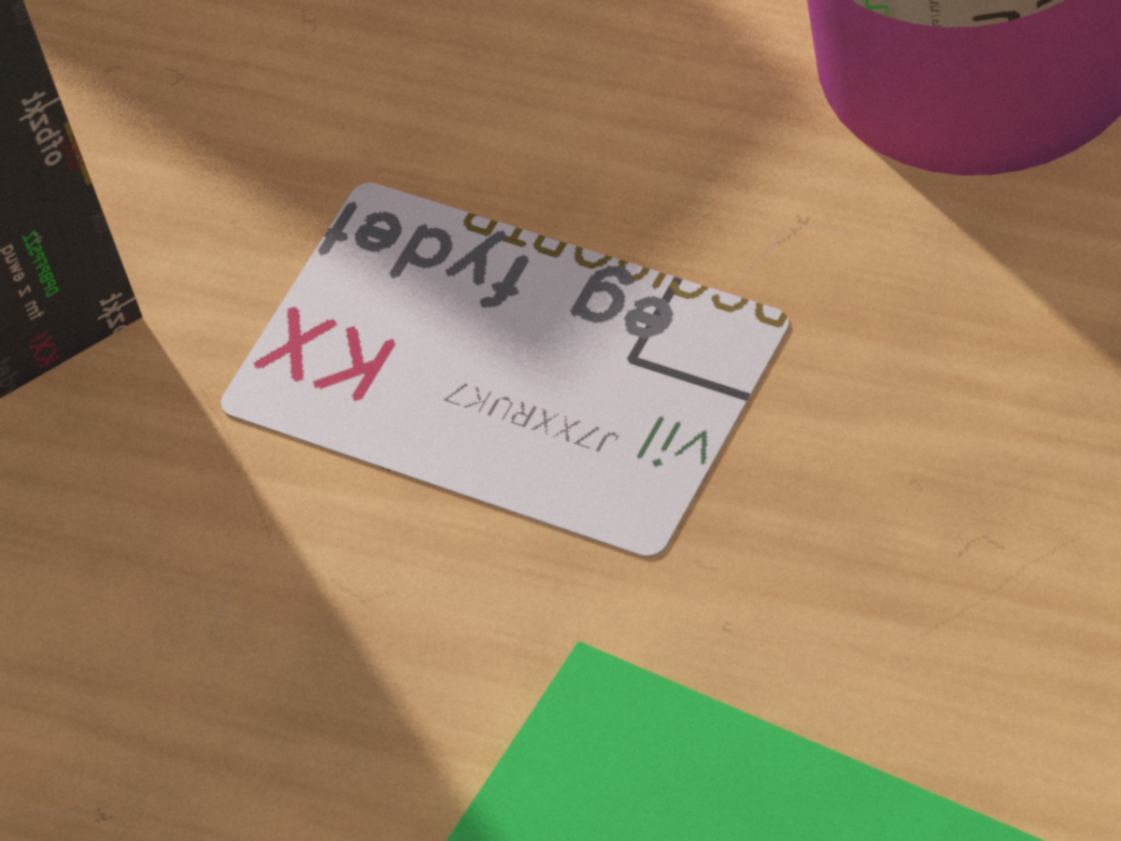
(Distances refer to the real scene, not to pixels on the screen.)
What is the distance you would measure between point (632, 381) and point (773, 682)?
0.216 feet

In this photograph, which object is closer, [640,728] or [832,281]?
[640,728]

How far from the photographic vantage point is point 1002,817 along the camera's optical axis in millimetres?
667

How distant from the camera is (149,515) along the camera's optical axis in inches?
28.56

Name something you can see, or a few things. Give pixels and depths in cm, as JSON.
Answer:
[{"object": "card", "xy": [507, 367], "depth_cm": 73.1}]

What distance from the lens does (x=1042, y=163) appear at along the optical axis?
741 millimetres

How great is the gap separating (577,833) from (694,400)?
8.7 centimetres

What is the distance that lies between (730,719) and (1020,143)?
4.80 inches

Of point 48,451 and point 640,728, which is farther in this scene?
point 48,451

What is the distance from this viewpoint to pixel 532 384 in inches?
28.69

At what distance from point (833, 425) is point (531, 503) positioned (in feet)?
0.172

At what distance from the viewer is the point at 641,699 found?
685mm

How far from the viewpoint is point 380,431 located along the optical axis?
2.387 feet

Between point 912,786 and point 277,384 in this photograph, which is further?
point 277,384

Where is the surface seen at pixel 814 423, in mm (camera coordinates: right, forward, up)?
(43, 716, -1)

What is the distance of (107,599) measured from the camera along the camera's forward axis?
717mm

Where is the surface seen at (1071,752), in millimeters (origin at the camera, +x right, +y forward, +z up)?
(81, 672, -52)

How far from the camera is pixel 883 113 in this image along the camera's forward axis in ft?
2.418
